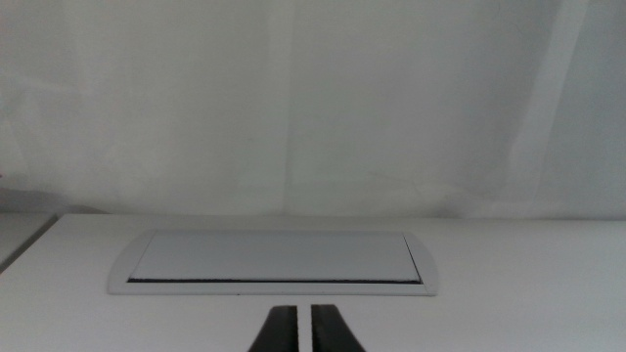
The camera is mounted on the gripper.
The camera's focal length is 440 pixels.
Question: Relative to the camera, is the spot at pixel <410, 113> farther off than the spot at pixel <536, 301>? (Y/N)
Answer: Y

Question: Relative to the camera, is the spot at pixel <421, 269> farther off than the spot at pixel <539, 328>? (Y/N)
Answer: Y

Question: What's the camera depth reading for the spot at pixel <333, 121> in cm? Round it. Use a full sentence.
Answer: From the lens, the spot at pixel <333, 121> is about 52 cm away.

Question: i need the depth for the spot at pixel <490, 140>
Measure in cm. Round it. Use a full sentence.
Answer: The distance from the camera to the spot at pixel <490, 140> is 54 cm.

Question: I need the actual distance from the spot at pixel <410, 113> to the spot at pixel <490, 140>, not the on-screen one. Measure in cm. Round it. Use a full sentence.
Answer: The distance of the spot at pixel <410, 113> from the spot at pixel <490, 140> is about 11 cm.

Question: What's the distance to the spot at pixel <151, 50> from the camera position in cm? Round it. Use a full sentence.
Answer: The distance between the camera and the spot at pixel <151, 50> comes out to 48 cm.

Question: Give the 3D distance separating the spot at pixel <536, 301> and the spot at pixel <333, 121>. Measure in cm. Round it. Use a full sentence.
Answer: distance from the spot at pixel <536, 301> to the spot at pixel <333, 121> is roughly 28 cm

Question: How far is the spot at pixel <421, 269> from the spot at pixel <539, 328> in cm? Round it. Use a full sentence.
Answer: The straight-line distance between the spot at pixel <421, 269> and the spot at pixel <539, 328> is 12 cm.

